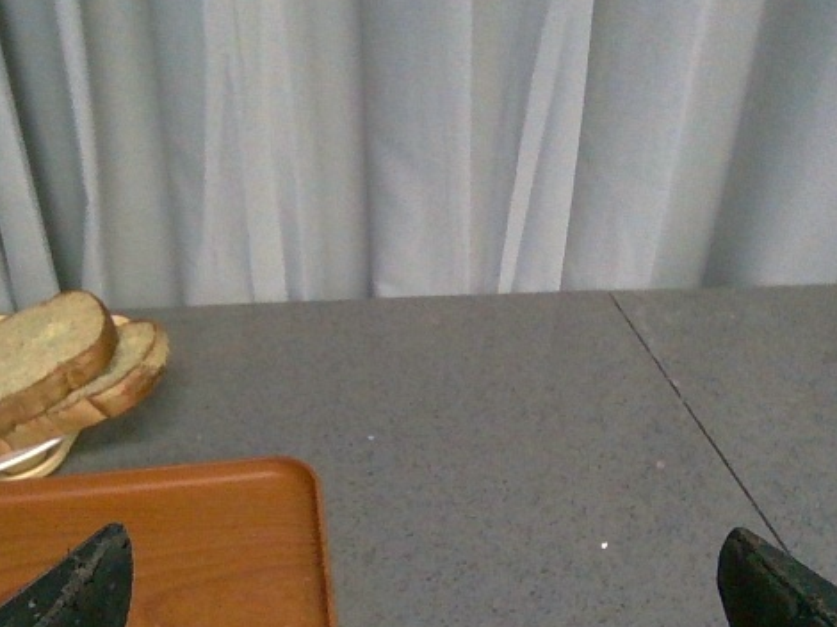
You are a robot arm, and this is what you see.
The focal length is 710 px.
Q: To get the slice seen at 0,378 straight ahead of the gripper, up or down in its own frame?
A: down
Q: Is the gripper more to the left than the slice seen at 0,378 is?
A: no
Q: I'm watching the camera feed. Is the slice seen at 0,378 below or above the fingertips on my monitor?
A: above
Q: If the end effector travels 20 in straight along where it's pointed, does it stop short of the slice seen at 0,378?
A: no
